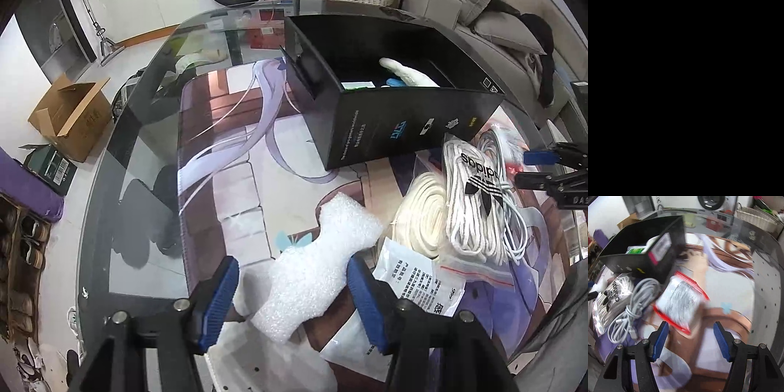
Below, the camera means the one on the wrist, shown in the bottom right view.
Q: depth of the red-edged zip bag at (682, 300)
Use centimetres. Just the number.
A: 12.1
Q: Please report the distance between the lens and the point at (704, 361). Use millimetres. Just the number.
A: 110
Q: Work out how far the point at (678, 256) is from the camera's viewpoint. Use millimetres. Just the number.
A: 180
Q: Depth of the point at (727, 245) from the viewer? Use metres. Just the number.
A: 0.193
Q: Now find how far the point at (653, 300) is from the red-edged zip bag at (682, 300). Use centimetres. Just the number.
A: 5.7
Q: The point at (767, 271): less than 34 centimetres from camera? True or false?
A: False
